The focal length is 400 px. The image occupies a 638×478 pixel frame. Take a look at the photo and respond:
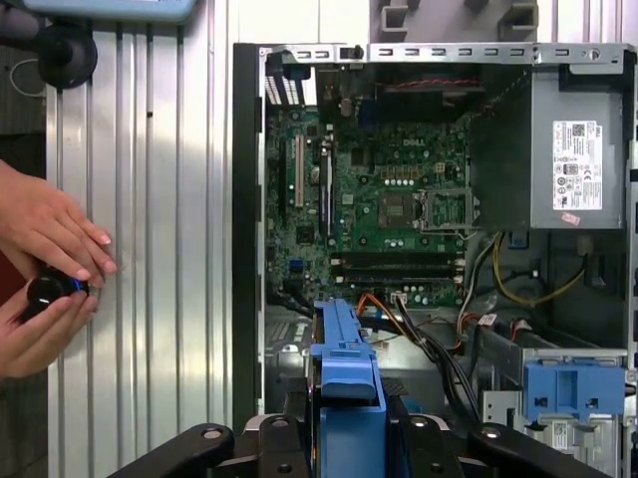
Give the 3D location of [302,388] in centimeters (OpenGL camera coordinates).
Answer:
(-0.5, -5.4, -14.7)

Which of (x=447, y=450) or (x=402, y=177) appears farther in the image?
(x=402, y=177)

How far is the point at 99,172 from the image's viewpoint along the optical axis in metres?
0.518

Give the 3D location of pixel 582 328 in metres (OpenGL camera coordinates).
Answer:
(0.275, -0.087, -0.405)

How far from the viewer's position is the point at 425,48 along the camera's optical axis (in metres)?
0.329

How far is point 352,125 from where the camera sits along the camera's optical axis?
0.490m

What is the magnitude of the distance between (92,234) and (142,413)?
0.244m

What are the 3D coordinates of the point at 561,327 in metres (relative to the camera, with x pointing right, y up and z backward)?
(0.282, -0.095, -0.450)

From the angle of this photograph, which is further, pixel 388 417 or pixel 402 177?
pixel 402 177

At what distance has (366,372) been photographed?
0.133m

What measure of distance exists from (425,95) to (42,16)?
50.0 centimetres

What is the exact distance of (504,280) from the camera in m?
0.492

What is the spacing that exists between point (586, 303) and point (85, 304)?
57.2 centimetres

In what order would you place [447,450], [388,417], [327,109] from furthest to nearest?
[327,109]
[388,417]
[447,450]

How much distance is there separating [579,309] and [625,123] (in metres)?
0.188

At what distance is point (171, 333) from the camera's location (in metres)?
0.517

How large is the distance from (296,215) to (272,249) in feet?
0.169

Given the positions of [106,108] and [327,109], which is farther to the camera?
[106,108]

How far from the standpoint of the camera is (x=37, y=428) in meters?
1.421

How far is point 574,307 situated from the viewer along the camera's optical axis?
1.391 feet

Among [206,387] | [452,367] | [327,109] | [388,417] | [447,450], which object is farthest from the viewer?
[206,387]

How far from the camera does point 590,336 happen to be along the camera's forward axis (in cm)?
39.0

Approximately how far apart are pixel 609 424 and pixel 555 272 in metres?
0.187
